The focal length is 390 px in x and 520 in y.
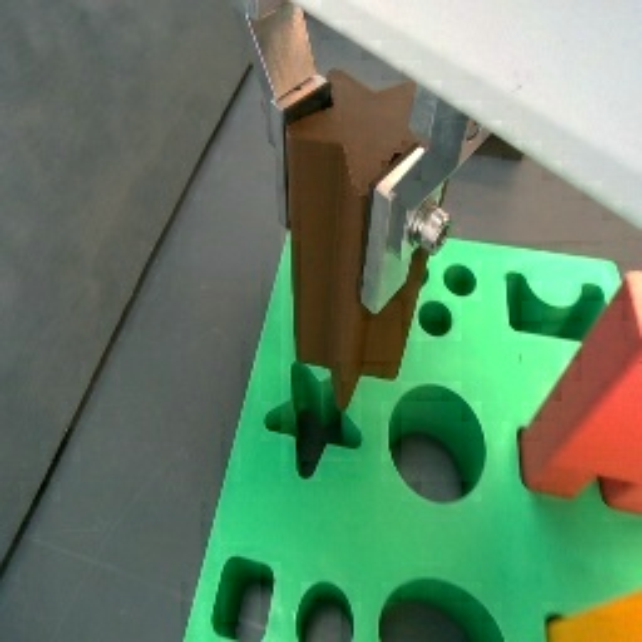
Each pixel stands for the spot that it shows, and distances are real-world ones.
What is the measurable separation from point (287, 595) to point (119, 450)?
0.160m

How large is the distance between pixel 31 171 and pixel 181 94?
169 millimetres

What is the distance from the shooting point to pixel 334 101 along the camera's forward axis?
13.9 cm

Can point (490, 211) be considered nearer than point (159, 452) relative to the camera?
No

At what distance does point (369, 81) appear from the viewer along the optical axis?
1.560ft

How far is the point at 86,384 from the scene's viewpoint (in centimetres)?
29.8

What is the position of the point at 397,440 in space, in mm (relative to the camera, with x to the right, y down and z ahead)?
(57, 59, 264)

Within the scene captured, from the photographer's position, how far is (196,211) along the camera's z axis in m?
0.389

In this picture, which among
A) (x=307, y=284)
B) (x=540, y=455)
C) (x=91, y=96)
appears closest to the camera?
(x=307, y=284)

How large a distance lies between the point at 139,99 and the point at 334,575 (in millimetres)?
366

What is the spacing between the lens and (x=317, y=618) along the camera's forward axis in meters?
0.219

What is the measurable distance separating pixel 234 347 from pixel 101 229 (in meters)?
0.138

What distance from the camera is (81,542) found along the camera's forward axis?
25.2 centimetres

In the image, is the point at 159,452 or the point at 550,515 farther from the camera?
the point at 159,452

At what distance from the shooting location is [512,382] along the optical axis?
0.229m

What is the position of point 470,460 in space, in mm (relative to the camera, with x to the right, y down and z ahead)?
(94, 62, 236)

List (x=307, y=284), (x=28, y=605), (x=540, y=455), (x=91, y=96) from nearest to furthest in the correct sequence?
(x=307, y=284)
(x=540, y=455)
(x=28, y=605)
(x=91, y=96)

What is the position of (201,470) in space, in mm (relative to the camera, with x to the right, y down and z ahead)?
(-77, 75, 269)

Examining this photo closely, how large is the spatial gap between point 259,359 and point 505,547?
0.154 m

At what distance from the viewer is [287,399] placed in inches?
9.19

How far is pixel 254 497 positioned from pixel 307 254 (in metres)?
0.110

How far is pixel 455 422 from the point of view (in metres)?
0.241

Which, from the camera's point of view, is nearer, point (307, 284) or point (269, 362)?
point (307, 284)
